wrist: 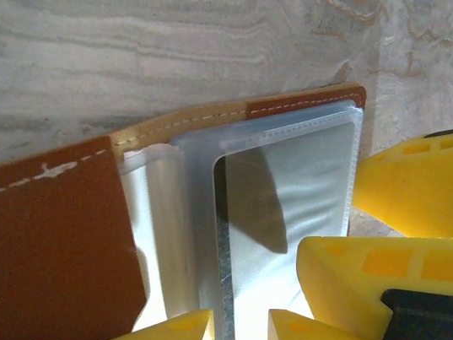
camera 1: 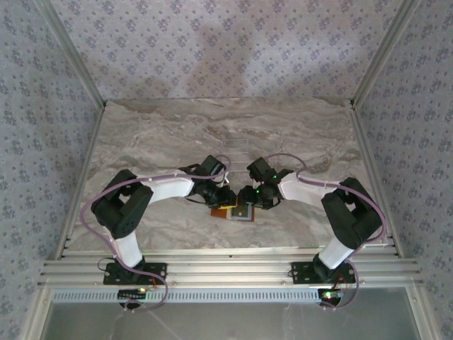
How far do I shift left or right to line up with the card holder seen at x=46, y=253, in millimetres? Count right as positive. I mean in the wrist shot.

-37

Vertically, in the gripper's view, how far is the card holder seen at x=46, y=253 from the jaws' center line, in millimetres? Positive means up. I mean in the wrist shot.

37

